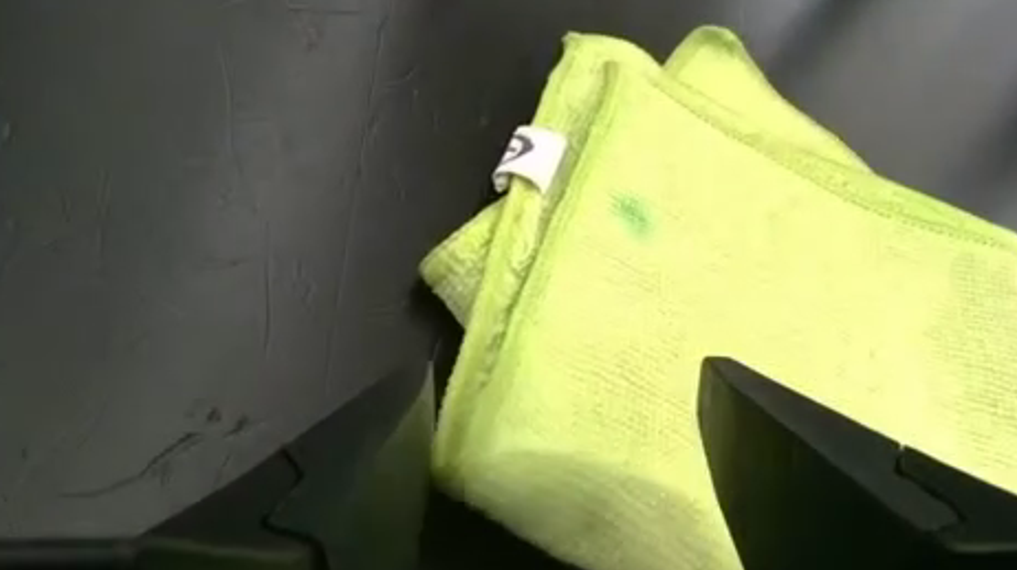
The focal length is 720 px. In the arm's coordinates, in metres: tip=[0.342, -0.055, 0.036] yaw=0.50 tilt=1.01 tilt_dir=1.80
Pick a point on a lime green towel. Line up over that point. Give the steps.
Lime green towel: at (762, 329)
Spot straight below the gripper: (510, 447)
Offset right in the image ≈ 0.065 m
Offset up in the image ≈ 0.039 m
Image right, in the arm's axes = (cos(yaw), sin(yaw)) = (cos(0.50), sin(0.50)) = (0.878, 0.479)
Image up, in the arm's axes = (-sin(yaw), cos(yaw)) = (-0.479, 0.878)
Move = offset right * image right + offset up * image up = 0.065 * (0.878, 0.479) + 0.039 * (-0.479, 0.878) = (0.038, 0.065) m
New position = tip + move = (0.342, -0.055) + (0.038, 0.065) = (0.380, 0.010) m
Distance to move = sqrt(0.038^2 + 0.065^2) = 0.075 m
Lined up before the move (within 0.02 m)? 0.075 >= 0.02, so no
